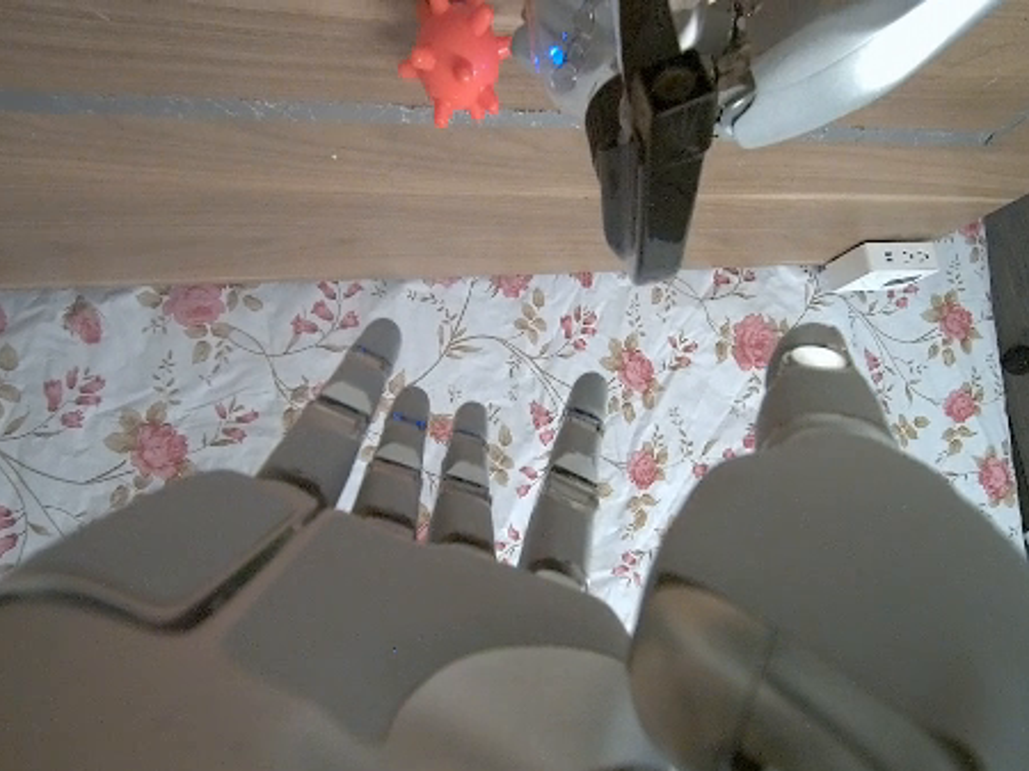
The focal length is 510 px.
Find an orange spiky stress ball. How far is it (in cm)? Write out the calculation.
Location: (458, 53)
Edge pixels: (411, 53), (496, 71)
Size in the image = √((496 − 411)² + (71 − 53)²) = 87 px
Real size ≈ 4.8 cm
Depth = focal length × real size / size in the image = 510 × 4.8 / 87 = 28.1 cm
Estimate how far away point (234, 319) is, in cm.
58.6
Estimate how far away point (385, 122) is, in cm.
38.3
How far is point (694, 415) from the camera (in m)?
0.724
